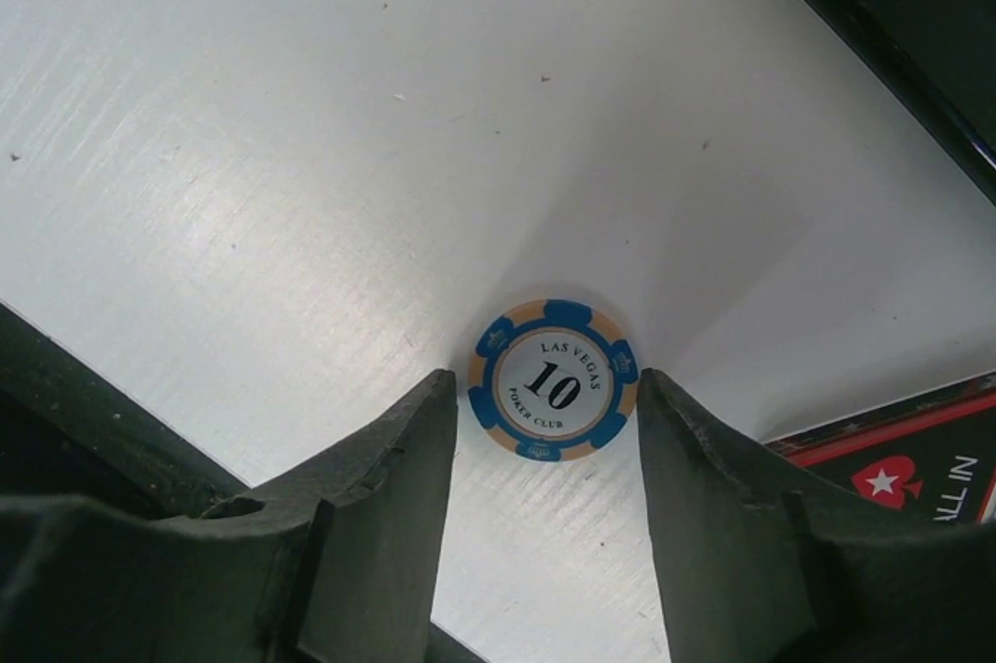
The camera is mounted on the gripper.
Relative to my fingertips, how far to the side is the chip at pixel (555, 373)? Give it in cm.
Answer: 0.2cm to the right
